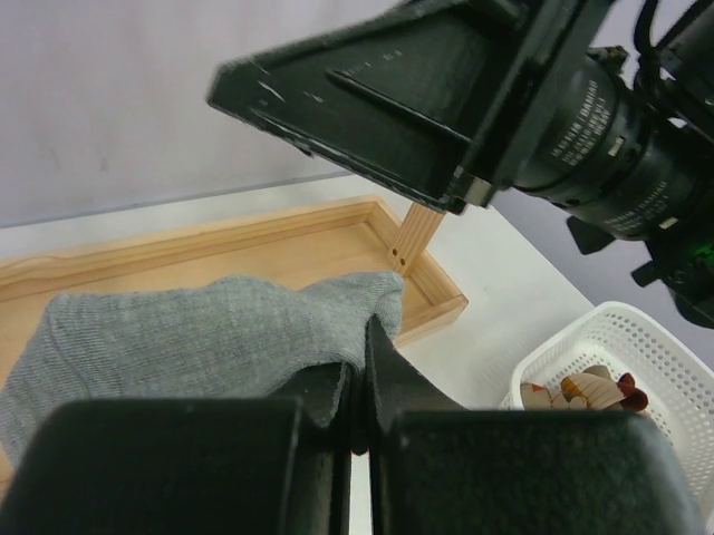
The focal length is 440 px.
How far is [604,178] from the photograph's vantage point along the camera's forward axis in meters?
0.18

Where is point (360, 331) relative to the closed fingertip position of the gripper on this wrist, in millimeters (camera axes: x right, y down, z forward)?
(1, -1, -24)

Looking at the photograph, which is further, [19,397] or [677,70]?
[677,70]

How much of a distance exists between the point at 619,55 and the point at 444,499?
0.663ft

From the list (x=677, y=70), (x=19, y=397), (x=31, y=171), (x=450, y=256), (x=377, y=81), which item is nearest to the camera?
(x=19, y=397)

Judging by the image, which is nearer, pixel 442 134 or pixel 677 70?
pixel 442 134

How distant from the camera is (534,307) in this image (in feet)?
2.39

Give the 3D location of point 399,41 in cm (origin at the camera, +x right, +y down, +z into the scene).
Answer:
(1.1, -6.9, 13.1)

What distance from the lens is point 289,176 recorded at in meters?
0.77

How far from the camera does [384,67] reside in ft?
0.43

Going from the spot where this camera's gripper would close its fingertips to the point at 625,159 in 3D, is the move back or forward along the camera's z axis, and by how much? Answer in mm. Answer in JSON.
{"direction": "forward", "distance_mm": 26}

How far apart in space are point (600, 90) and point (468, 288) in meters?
0.56

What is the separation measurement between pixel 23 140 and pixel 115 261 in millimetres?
164

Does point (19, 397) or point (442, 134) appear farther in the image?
point (442, 134)

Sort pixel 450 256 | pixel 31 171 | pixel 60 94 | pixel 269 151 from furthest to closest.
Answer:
pixel 450 256
pixel 269 151
pixel 31 171
pixel 60 94

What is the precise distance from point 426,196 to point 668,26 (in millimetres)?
749

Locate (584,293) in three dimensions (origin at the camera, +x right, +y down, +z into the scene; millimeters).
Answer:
(432, 48, 851)

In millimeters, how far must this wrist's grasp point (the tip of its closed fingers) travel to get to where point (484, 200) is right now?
61

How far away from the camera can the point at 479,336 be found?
25.30 inches

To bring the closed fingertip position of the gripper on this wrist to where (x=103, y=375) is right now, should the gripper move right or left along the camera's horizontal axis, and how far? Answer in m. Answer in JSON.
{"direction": "left", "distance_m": 0.062}

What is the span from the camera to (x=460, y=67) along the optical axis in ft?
0.45

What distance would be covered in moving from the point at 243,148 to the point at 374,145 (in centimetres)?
57.6

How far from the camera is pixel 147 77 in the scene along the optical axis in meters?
0.51

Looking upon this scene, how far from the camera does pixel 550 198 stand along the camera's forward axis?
19.5cm

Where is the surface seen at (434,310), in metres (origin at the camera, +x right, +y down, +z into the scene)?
(0.094, 0.054, 0.576)

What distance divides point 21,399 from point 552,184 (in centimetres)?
19.3

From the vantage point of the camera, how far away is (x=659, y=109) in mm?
180
